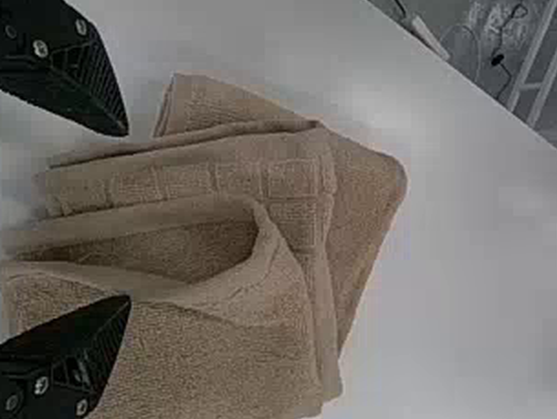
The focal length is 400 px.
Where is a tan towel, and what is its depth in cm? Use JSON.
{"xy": [240, 361], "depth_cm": 25.0}
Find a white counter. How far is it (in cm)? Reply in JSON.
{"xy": [488, 271], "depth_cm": 39.9}
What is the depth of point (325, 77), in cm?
28.0
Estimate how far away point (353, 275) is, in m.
0.297
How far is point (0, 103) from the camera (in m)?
0.201
